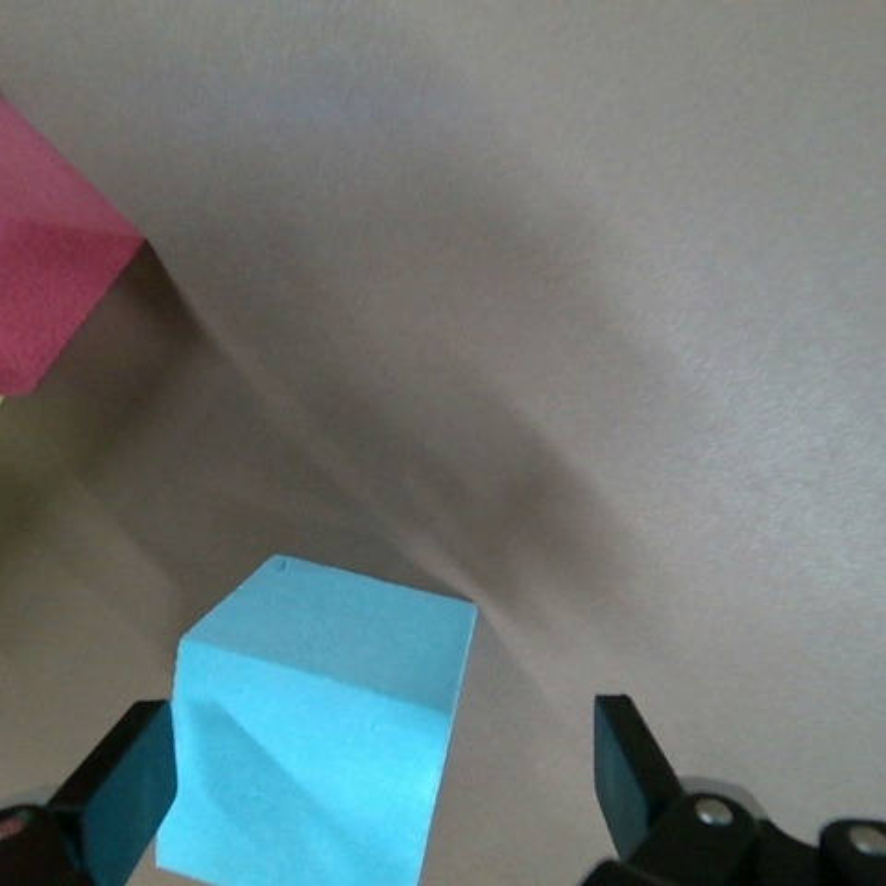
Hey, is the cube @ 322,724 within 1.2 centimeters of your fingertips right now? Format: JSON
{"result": false}
